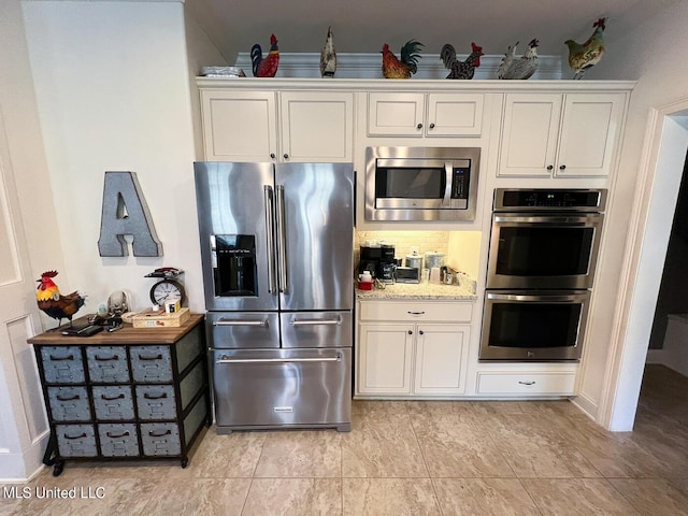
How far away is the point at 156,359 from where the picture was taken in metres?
1.74

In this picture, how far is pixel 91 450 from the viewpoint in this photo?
1.81m

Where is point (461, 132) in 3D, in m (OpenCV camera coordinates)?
(0.82, -0.87, 2.12)

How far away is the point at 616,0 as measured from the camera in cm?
183

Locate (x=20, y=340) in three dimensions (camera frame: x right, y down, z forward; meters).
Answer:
(-1.84, 0.47, 1.72)

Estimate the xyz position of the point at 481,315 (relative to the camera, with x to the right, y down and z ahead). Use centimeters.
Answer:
(104, 44, 231)

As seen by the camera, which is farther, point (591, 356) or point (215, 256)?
point (591, 356)

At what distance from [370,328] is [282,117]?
1.63 m

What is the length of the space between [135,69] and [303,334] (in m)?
1.93

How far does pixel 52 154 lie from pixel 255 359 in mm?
1801

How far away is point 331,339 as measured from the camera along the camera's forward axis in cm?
203

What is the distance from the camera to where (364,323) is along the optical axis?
230 centimetres

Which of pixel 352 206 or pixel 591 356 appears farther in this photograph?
pixel 591 356

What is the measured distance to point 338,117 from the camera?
82.0 inches

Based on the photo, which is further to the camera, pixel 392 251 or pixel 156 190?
pixel 392 251

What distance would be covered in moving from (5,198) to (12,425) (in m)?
1.26

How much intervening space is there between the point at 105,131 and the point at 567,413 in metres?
3.80

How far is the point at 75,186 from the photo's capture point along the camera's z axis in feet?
6.33

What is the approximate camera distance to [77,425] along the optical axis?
1.78 meters

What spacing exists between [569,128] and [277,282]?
2.24 metres

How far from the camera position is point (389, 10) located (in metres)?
1.93
